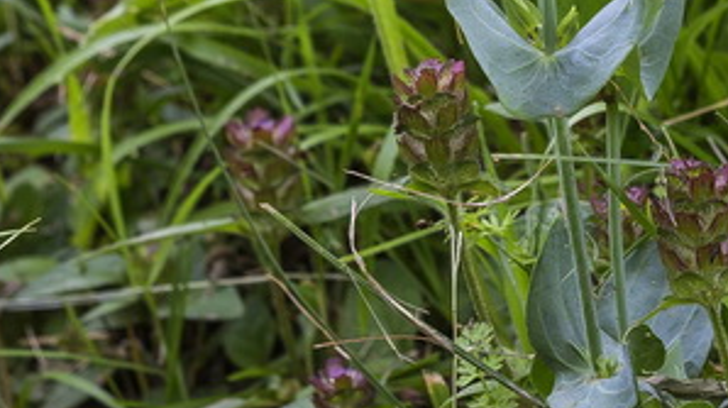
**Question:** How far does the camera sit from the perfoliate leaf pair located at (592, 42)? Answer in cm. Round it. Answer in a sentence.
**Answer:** In this image, the depth of the perfoliate leaf pair located at (592, 42) is roughly 59 cm.

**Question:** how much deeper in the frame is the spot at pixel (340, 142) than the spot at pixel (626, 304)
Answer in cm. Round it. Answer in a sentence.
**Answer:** The spot at pixel (340, 142) is more remote from the camera than the spot at pixel (626, 304) by 15 cm.

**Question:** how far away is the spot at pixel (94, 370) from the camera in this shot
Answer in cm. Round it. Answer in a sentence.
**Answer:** The photo places the spot at pixel (94, 370) at a depth of 77 cm.

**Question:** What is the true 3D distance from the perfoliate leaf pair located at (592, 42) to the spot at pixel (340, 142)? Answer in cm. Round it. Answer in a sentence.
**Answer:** Taking depth into account, the perfoliate leaf pair located at (592, 42) and the spot at pixel (340, 142) are 20 cm apart.

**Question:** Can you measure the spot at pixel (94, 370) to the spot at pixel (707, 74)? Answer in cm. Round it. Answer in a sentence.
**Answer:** The vector from the spot at pixel (94, 370) to the spot at pixel (707, 74) has a length of 18 cm.

